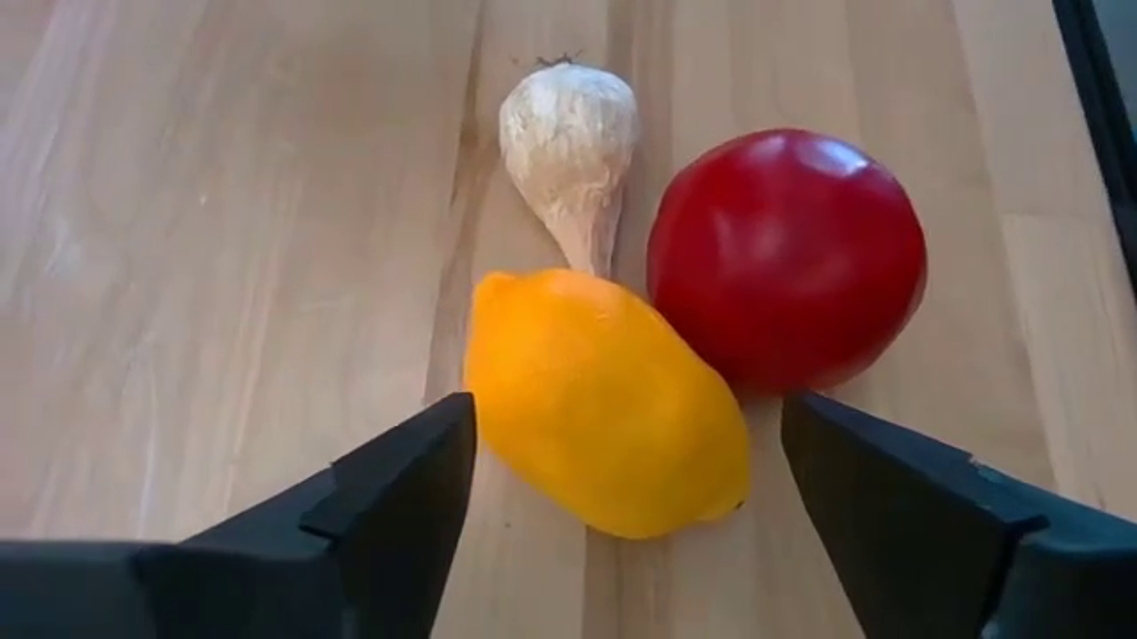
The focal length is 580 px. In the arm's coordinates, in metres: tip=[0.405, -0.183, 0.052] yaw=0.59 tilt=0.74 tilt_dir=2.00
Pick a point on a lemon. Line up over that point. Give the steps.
Lemon: pixel (604, 400)
Going straight down, the gripper lands at: (616, 435)
Gap right in the image ≈ -0.002 m
Gap up in the image ≈ 0.007 m
Image right, in the arm's axes = (cos(yaw), sin(yaw)) = (cos(0.59), sin(0.59)) = (0.831, 0.556)
Image up, in the arm's axes = (-sin(yaw), cos(yaw)) = (-0.556, 0.831)
Move = gap right × image right + gap up × image up = -0.002 × (0.831, 0.556) + 0.007 × (-0.556, 0.831) = (-0.006, 0.005) m
Target = tip + move = (0.405, -0.183) + (-0.006, 0.005) = (0.399, -0.178) m
Distance to move = √((-0.006)² + 0.005²) = 0.008 m
Lined up before moving (within 0.02 m)? 0.008 < 0.02, so yes
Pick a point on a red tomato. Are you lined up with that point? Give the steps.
Red tomato: pixel (787, 254)
Going straight down, the gripper lands at: (616, 435)
Gap right in the image ≈ 0.038 m
Gap up in the image ≈ 0.039 m
Image right, in the arm's axes = (cos(yaw), sin(yaw)) = (cos(0.59), sin(0.59)) = (0.831, 0.556)
Image up, in the arm's axes = (-sin(yaw), cos(yaw)) = (-0.556, 0.831)
Move = gap right × image right + gap up × image up = 0.038 × (0.831, 0.556) + 0.039 × (-0.556, 0.831) = (0.010, 0.054) m
Target = tip + move = (0.405, -0.183) + (0.010, 0.054) = (0.415, -0.129) m
Distance to move = √(0.010² + 0.054²) = 0.055 m
Lined up (within 0.02 m)? 0.055 ≥ 0.02, so no
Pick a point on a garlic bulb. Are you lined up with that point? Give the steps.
Garlic bulb: pixel (569, 151)
Going straight down, the gripper lands at: (616, 435)
Gap right in the image ≈ -0.008 m
Gap up in the image ≈ 0.079 m
Image right, in the arm's axes = (cos(yaw), sin(yaw)) = (cos(0.59), sin(0.59)) = (0.831, 0.556)
Image up, in the arm's axes = (-sin(yaw), cos(yaw)) = (-0.556, 0.831)
Move = gap right × image right + gap up × image up = -0.008 × (0.831, 0.556) + 0.079 × (-0.556, 0.831) = (-0.051, 0.061) m
Target = tip + move = (0.405, -0.183) + (-0.051, 0.061) = (0.354, -0.122) m
Distance to move = √((-0.051)² + 0.061²) = 0.080 m
Lined up (within 0.02 m)? 0.080 ≥ 0.02, so no
